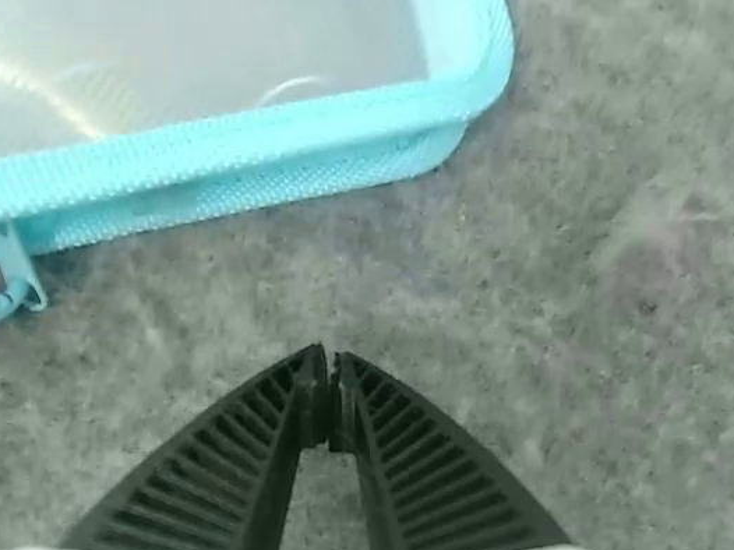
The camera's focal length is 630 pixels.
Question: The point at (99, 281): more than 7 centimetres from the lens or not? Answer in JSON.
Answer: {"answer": true}

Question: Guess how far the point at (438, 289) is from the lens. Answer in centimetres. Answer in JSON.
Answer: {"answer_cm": 14.5}

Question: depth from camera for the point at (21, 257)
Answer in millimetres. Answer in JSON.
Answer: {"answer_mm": 121}

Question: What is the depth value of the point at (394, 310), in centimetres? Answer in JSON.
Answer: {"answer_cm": 14.2}

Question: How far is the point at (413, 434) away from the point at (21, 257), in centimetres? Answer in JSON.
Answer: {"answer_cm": 8.1}

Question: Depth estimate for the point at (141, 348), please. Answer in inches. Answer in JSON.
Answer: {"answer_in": 5.2}

